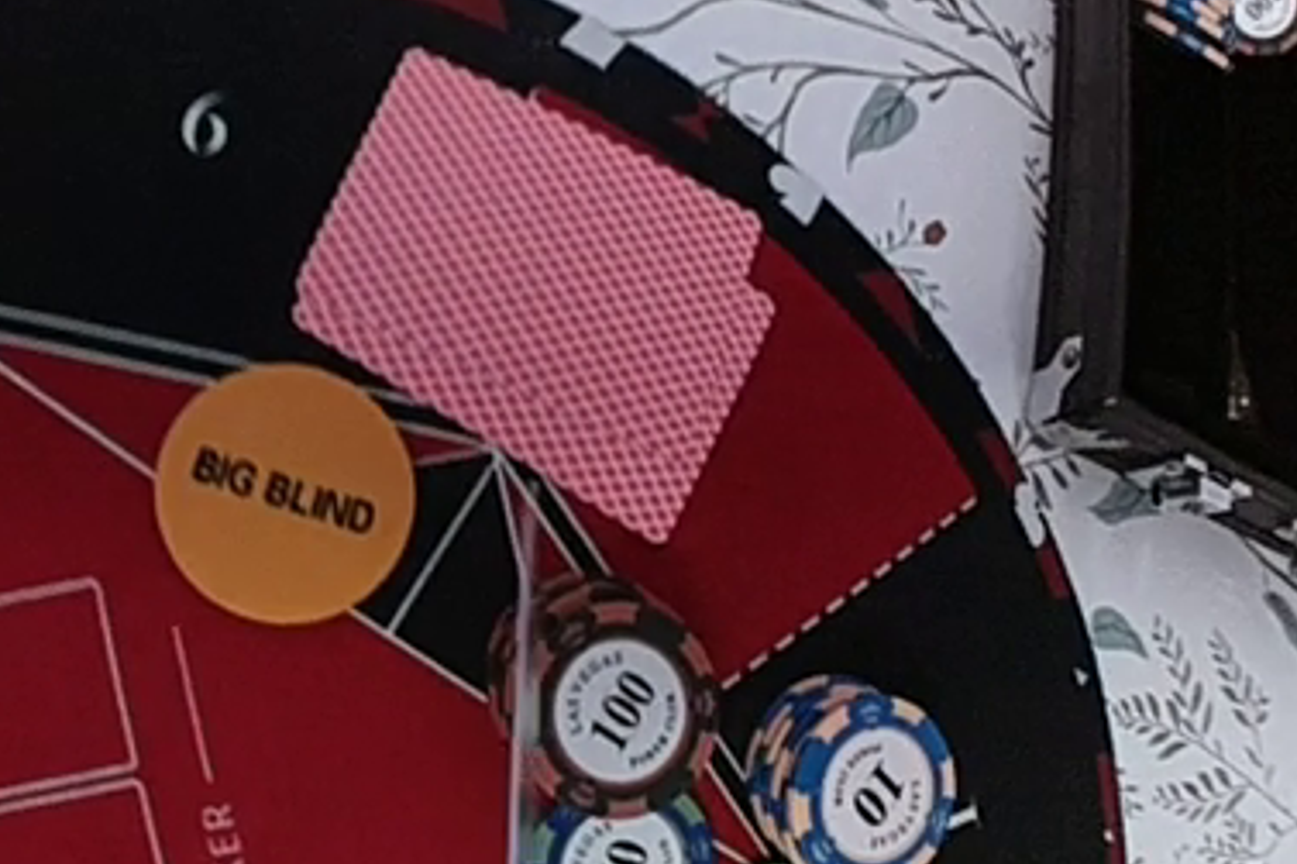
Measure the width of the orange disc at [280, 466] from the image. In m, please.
0.049 m.
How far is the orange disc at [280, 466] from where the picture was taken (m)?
0.214 m.
